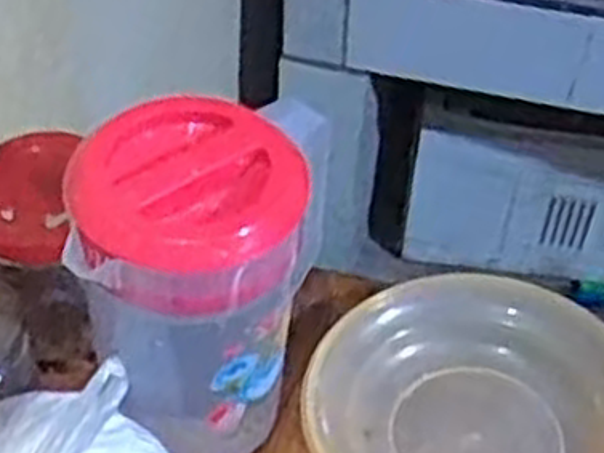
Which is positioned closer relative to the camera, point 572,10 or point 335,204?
point 572,10

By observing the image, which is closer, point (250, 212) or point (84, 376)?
point (250, 212)

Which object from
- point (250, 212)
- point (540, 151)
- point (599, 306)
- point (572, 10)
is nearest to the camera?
point (250, 212)

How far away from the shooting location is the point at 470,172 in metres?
1.803

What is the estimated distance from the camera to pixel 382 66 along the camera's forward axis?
1552mm

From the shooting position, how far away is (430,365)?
79.6 cm

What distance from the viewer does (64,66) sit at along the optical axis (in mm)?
1002

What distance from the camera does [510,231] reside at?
1.887m

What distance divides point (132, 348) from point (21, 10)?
36.9 centimetres

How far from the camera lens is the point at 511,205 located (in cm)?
184.9

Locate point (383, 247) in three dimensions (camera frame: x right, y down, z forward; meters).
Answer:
(0.135, 0.035, 1.903)

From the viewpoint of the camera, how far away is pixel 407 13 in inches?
58.89

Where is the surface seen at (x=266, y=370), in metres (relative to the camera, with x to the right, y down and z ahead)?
(-0.021, 0.086, 0.681)

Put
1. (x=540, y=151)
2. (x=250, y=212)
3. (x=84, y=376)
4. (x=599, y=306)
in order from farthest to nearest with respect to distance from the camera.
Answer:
1. (x=599, y=306)
2. (x=540, y=151)
3. (x=84, y=376)
4. (x=250, y=212)

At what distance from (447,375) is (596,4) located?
0.809 metres

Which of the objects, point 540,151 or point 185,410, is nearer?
point 185,410

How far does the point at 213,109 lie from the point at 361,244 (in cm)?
125.3

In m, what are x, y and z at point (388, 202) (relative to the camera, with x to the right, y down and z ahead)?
(0.138, -0.038, 1.835)

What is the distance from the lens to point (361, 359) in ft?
2.581

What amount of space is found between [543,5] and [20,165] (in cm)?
91.9

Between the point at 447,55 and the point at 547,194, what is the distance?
38.8cm

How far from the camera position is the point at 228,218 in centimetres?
59.3

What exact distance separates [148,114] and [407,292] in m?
0.245
